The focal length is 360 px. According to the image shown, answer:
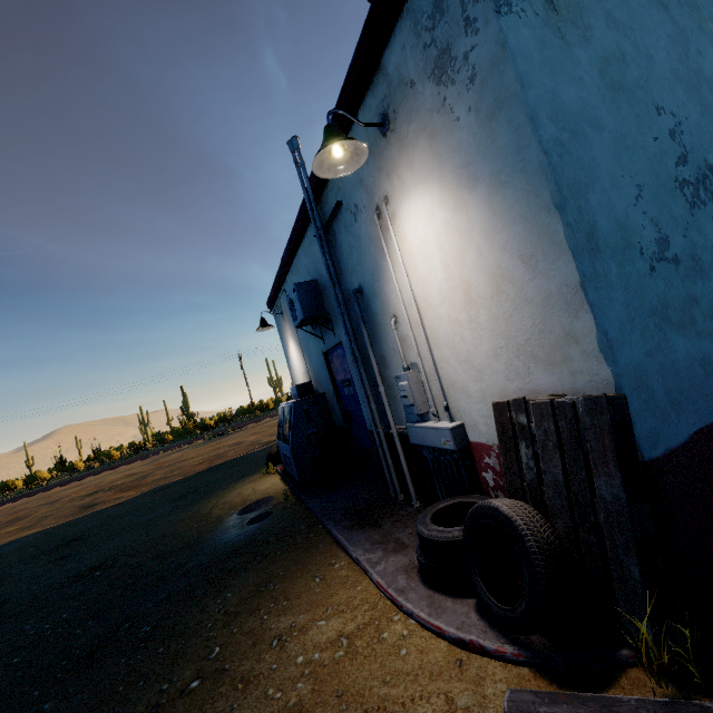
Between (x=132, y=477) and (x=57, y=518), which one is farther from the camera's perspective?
(x=132, y=477)

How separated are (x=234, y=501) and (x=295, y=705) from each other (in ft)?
19.3

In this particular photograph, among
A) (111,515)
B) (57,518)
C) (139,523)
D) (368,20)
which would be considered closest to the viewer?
(368,20)

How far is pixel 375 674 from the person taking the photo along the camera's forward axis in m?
2.10

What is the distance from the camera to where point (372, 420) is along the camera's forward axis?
15.3ft

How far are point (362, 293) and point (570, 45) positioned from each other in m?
2.68

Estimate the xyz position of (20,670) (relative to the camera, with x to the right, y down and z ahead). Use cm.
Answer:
(-342, 319, 362)

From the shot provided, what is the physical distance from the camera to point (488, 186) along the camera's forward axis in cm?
220

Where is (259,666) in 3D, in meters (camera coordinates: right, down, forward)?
(-0.67, 2.14, 2.46)

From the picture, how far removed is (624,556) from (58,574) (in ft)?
29.8

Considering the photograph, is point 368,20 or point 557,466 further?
point 368,20

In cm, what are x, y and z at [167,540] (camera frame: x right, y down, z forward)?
(-340, 332, 642)

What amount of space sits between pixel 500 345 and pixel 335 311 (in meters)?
3.13

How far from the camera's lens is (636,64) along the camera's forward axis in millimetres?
2268

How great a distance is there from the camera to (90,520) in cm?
1080

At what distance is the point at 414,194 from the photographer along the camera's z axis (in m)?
2.88

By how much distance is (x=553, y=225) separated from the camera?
189 centimetres

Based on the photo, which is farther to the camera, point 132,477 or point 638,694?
point 132,477

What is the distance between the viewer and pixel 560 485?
198cm

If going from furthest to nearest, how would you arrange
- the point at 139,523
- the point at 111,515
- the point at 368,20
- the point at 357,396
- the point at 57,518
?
1. the point at 57,518
2. the point at 111,515
3. the point at 139,523
4. the point at 357,396
5. the point at 368,20

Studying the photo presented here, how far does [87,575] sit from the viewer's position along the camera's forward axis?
6004mm

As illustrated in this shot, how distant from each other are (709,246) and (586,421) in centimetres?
152

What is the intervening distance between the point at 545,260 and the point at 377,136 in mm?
2035
